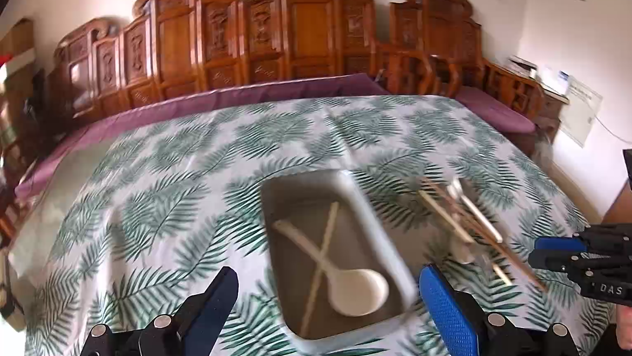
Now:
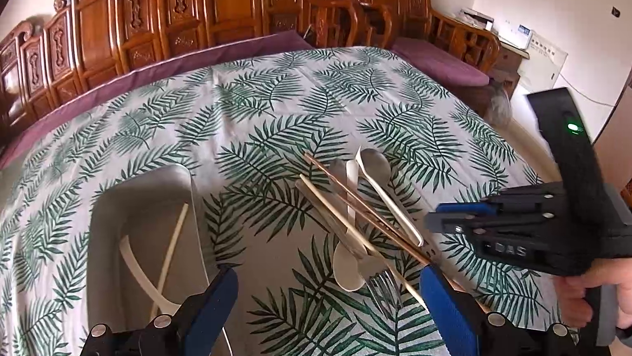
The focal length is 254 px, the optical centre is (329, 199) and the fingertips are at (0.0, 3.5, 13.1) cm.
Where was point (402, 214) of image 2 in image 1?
[488, 224]
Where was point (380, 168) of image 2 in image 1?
[470, 192]
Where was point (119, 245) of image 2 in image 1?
[275, 226]
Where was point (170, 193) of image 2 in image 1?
[330, 192]
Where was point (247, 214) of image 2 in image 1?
[385, 214]
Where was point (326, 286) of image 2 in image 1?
[446, 263]
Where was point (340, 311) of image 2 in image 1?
[456, 279]
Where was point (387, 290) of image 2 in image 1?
[483, 269]
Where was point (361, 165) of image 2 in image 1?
[460, 189]
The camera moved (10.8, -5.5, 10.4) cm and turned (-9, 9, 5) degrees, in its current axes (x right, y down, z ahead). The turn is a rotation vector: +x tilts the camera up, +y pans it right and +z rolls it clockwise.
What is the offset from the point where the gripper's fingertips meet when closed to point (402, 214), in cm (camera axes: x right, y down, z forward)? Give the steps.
In image 1: (488, 224)
Lens distortion: large, but it has little effect on this depth
With the camera's turn undone = (488, 224) rotated by (9, -9, -5) degrees = (437, 172)
Shift in y = 172 - 214 = -42 px
Pixels from centre = 172 - 199 = -27 px
Depth = (focal length * move down - pixels from centre * move ahead) / shift = (254 * (-5.5) - (-27) * 10.4) / (-42) = (-1397 - (-280.8)) / (-42) = -1116.2 / (-42) = 26.6 cm
Right of the camera ≈ 7.9 cm
Down from the camera ≈ 1.6 cm
Offset = (right, down, depth) - fingertips = (7.9, 1.6, 26.6) - (0.0, 3.5, 13.1) = (7.9, -1.9, 13.5) cm
Between the fingers? no
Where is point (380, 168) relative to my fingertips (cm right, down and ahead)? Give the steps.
In image 1: (470, 192)
Lens distortion: too large to triangulate
Estimated depth ≈ 30.5 cm
Right of the camera = (x - centre x) * depth / focal length = (380 - 329) * 30.5 / 254 = 6.1 cm
Down from the camera = (y - centre y) * depth / focal length = (168 - 199) * 30.5 / 254 = -3.7 cm
Offset = (right, down, depth) - fingertips = (6.1, -3.7, 30.5) - (0.0, 3.5, 13.1) = (6.1, -7.2, 17.4) cm
Between the fingers? no
